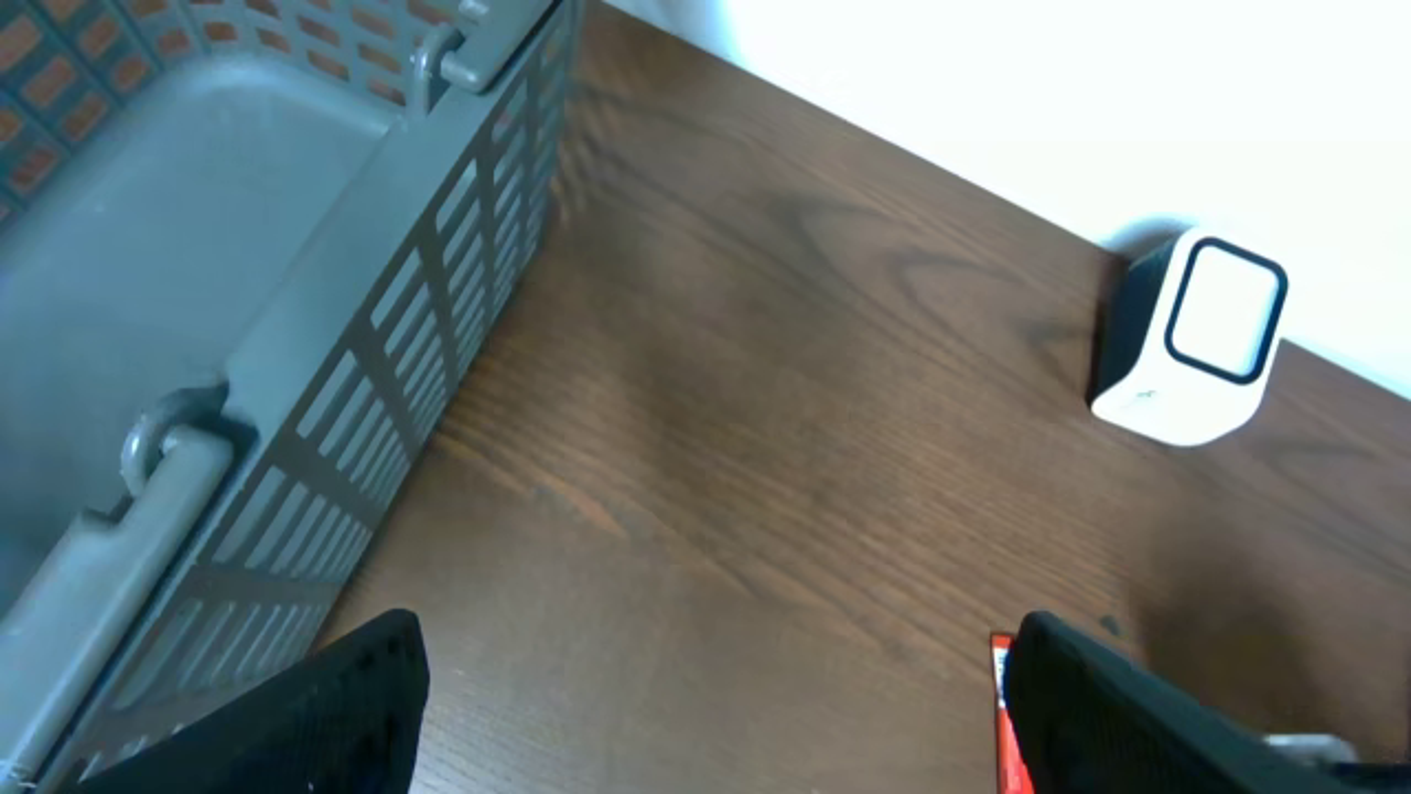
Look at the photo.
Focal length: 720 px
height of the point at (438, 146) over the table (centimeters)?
25.2
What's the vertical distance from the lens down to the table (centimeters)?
41.5
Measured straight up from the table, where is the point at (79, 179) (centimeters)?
2.3
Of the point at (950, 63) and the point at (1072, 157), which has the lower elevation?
point at (1072, 157)
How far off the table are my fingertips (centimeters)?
31.6
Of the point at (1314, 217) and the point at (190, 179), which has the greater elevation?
point at (1314, 217)
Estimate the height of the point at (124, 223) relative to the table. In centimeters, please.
1.6
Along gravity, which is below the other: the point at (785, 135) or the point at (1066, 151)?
point at (785, 135)
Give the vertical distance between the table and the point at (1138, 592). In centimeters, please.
0.0
